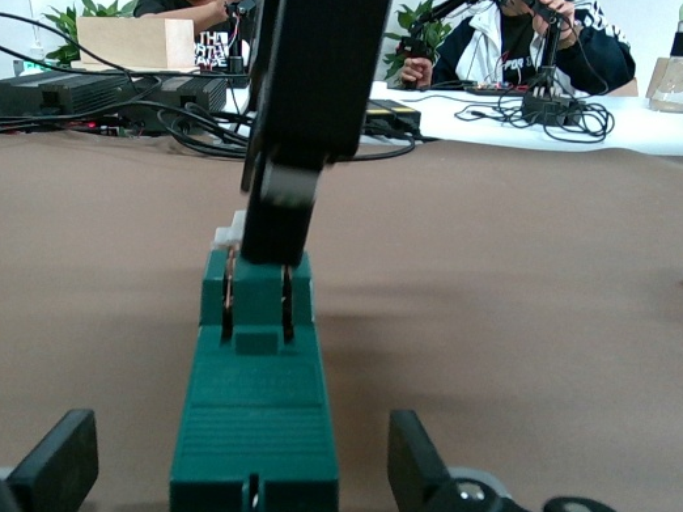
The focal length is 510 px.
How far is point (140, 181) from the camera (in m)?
0.459
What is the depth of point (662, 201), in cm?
44.4
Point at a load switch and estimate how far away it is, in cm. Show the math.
Position in the image: (254, 405)
Edge pixels: (185, 391), (327, 396)
Size in pixels = sqrt((327 - 185)**2 + (396 - 391)**2) = 142 px
Actual size ~ 4.3 cm
Distance from the camera = focal length * actual size / size in pixels = 510 * 4.3 / 142 = 15.4 cm
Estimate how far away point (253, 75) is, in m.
0.215
